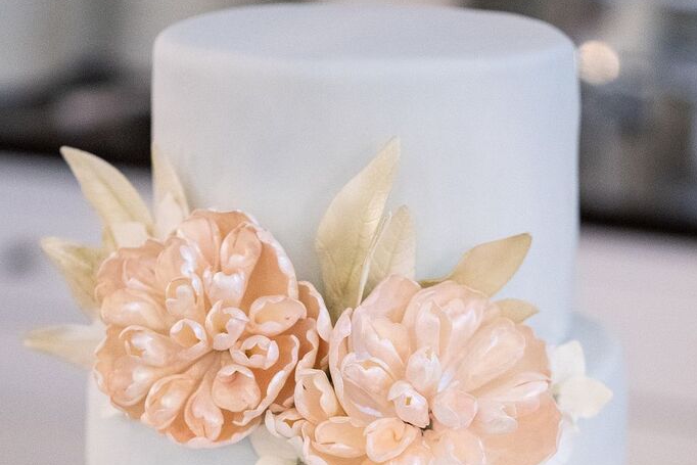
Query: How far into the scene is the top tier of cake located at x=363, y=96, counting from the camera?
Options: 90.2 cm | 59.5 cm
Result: 90.2 cm
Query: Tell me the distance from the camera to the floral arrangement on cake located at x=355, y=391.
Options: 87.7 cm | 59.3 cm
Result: 87.7 cm
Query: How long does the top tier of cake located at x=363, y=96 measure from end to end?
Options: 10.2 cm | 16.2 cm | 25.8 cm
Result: 16.2 cm
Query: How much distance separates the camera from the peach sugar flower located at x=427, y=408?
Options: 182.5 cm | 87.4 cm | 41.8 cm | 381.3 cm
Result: 87.4 cm
